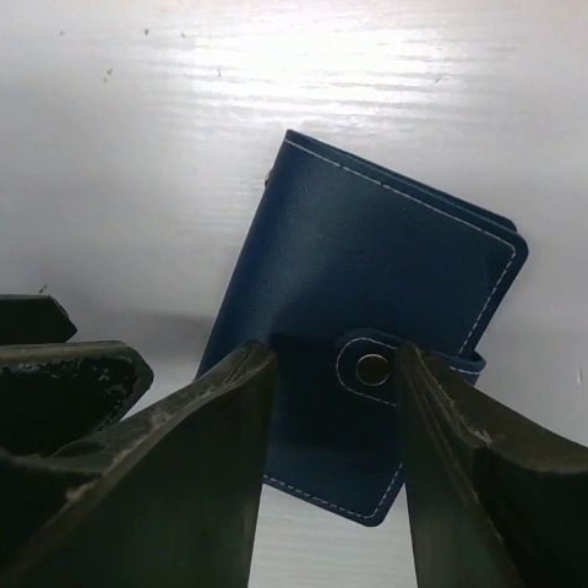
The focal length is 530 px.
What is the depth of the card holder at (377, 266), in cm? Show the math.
Actual size ≈ 10.8 cm
Edges: (286, 490), (413, 180)
Size in the image = √((413 - 286)² + (490 - 180)²) = 335 px
Distance from the camera = focal length × actual size / size in the image = 530 × 10.8 / 335 = 17.1 cm
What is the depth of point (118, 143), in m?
0.17
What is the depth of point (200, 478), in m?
0.08
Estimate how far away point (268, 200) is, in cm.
15.9
